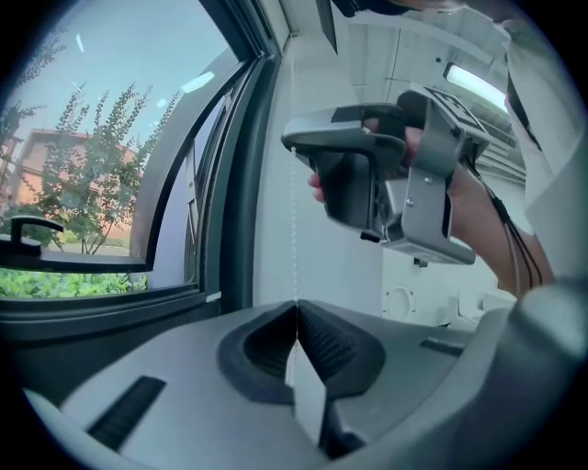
Depth check: which is nearer the camera, the spot at pixel x=350, y=201 or the spot at pixel x=201, y=289? Answer: The spot at pixel x=350, y=201.
If I'm looking through this camera, how far away is the spot at pixel x=335, y=299? Answer: 20.9 centimetres.
Distance of the spot at pixel x=340, y=262 from the lens? Answer: 21.5 centimetres.
Quick one: depth of the spot at pixel x=351, y=289? Answer: 20.4 centimetres.
